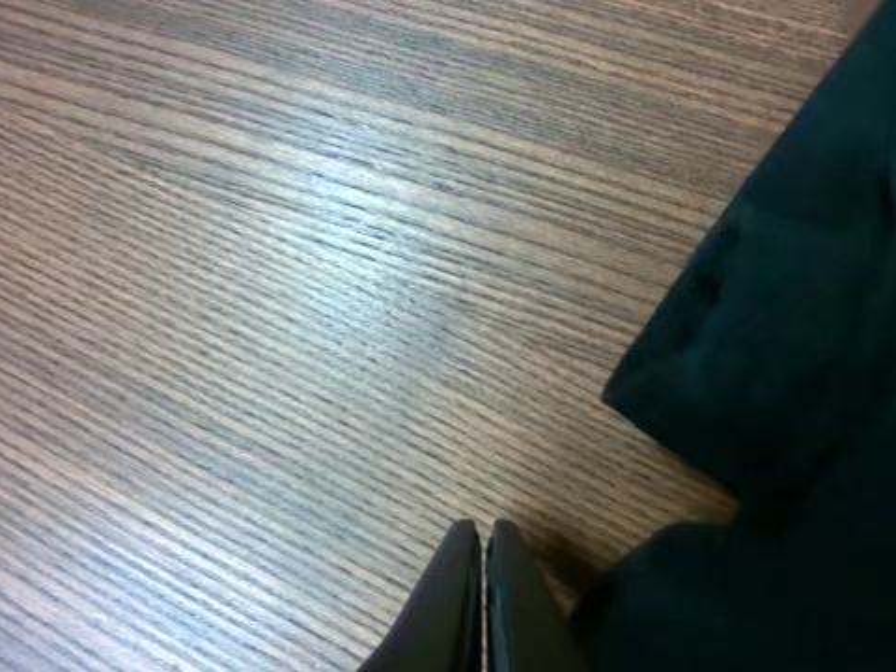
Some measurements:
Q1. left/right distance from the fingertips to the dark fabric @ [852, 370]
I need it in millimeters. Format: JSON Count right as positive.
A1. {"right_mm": 61}

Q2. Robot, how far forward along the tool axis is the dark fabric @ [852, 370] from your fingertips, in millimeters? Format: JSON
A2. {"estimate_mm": 17}

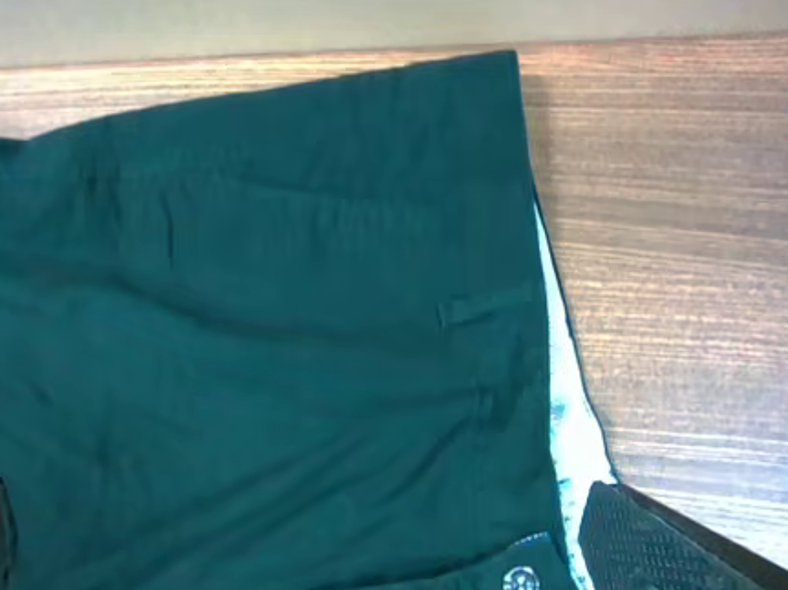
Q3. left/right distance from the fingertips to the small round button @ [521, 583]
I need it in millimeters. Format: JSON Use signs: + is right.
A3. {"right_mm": 90}

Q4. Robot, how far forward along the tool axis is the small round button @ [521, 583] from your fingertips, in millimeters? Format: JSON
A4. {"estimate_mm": 107}

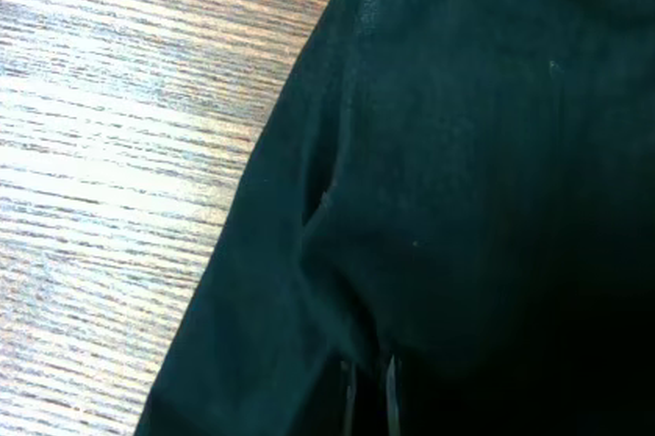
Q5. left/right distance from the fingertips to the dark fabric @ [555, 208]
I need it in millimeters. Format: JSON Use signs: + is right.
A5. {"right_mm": 39}

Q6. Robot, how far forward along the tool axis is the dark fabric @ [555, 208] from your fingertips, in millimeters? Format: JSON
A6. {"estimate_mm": 25}

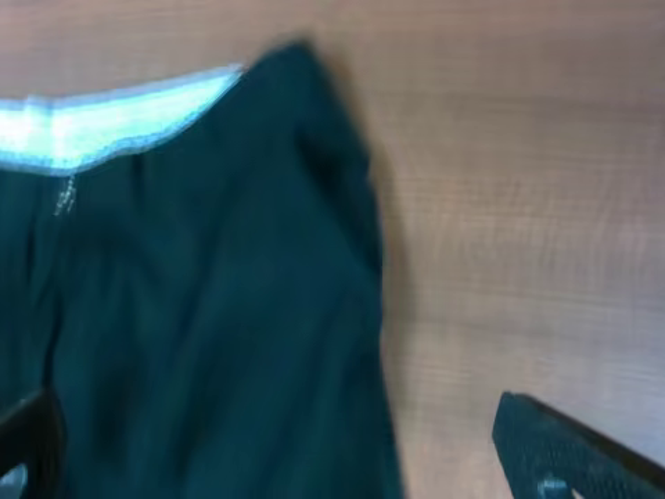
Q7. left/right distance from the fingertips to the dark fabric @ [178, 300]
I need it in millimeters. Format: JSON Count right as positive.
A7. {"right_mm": -70}

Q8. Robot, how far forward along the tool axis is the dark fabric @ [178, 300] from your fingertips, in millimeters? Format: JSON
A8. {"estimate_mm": 165}

